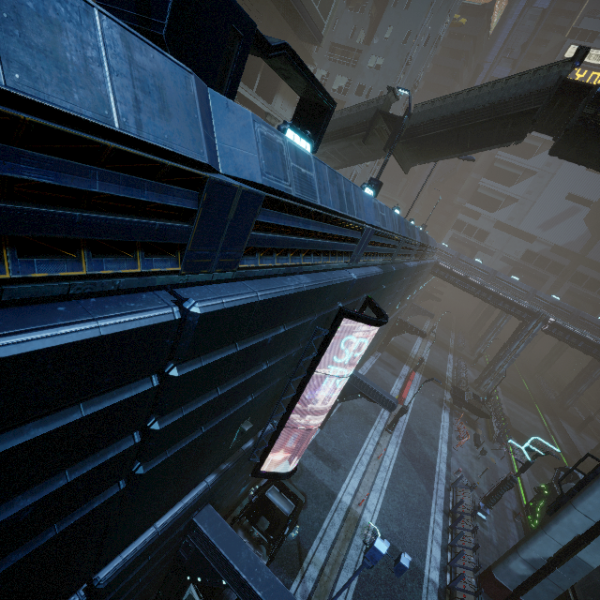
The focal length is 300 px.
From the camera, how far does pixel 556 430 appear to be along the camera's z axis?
130ft

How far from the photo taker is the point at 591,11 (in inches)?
2744

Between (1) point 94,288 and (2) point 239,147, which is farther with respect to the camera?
(2) point 239,147

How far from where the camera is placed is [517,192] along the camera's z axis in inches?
2571

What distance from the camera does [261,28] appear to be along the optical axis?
23.7m

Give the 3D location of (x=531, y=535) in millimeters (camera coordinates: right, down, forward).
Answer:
(10628, 10843, 13797)

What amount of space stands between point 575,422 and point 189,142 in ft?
199

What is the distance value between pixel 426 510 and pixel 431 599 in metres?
4.70

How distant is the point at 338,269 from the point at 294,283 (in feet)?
9.76

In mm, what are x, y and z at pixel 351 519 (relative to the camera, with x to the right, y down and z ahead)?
(2597, 11175, 15250)

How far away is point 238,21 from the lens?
4.86m

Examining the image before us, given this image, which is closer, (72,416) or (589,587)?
(72,416)

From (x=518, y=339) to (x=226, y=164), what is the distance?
136 feet

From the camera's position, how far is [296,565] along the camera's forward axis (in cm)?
1244

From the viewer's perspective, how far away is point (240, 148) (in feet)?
12.4

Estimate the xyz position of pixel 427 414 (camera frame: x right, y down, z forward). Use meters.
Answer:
(11.84, 10.62, 27.75)

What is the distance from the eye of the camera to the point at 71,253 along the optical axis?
2529mm

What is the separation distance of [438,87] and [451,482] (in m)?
64.7

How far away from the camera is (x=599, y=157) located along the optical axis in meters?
14.0

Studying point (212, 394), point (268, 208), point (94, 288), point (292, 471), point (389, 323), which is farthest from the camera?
point (389, 323)

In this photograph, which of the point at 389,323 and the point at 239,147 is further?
the point at 389,323

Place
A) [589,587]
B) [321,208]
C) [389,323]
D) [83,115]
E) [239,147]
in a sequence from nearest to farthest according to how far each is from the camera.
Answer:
[83,115] → [239,147] → [321,208] → [589,587] → [389,323]

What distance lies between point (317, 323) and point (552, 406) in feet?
183
